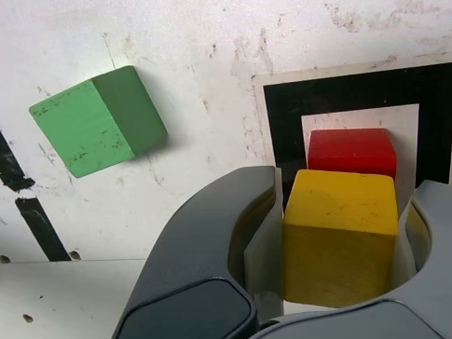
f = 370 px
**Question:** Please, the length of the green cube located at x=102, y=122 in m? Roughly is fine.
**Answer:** It's 0.06 meters long.

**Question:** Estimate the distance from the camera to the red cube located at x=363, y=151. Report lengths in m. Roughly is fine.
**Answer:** Somewhere near 0.17 meters.

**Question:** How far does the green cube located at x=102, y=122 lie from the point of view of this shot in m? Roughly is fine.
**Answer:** 0.17 meters or so.

